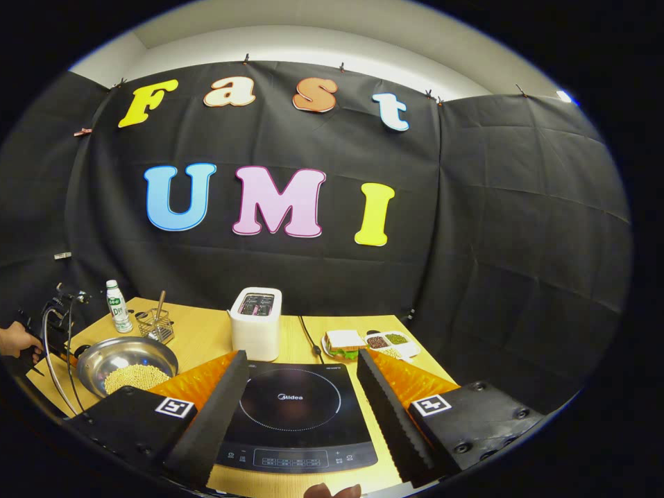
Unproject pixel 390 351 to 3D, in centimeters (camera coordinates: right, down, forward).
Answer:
(18.3, 34.1, 59.3)

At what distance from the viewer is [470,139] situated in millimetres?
900

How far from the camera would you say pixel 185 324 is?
2.118 feet

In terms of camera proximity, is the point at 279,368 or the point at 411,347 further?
the point at 411,347

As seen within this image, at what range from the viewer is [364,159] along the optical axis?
3.119 feet

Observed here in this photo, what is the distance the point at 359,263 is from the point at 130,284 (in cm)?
109.9

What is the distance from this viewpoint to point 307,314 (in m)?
1.006

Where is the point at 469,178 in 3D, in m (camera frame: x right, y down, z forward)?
(0.711, -0.402, 0.937)

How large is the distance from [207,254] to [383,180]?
872 millimetres

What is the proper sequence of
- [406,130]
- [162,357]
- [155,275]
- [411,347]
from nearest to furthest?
[162,357] → [411,347] → [155,275] → [406,130]

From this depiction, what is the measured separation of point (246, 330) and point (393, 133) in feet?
3.719

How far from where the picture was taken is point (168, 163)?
2.356 feet

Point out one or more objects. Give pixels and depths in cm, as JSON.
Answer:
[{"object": "toaster", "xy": [254, 322], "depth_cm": 49.1}, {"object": "induction cooktop", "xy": [293, 415], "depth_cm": 29.7}, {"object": "bottle", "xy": [116, 306], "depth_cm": 43.1}, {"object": "desk", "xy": [200, 336], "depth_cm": 59.5}, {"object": "pot", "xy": [127, 358], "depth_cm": 31.8}]

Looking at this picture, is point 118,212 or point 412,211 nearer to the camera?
point 118,212

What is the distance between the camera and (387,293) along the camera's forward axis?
1099 mm

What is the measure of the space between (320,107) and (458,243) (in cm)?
98.4

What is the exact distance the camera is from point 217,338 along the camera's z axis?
0.599 meters

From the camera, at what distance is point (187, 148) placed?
2.419ft
